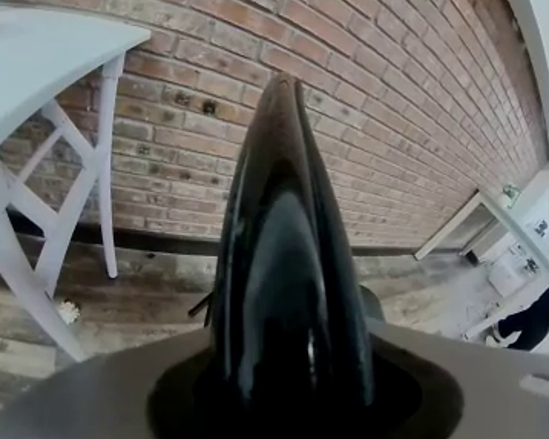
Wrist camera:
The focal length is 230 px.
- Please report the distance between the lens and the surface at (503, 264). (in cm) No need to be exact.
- It's 218 centimeters away.
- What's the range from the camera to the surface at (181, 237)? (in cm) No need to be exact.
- I'd say 88 centimeters.
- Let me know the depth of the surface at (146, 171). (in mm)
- It's roughly 638 millimeters from the lens.
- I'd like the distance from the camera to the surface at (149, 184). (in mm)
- Maybe 674 millimeters.
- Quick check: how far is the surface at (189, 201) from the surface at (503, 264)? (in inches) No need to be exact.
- That's roughly 142 inches.
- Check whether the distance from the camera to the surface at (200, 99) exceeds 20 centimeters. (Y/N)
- Y
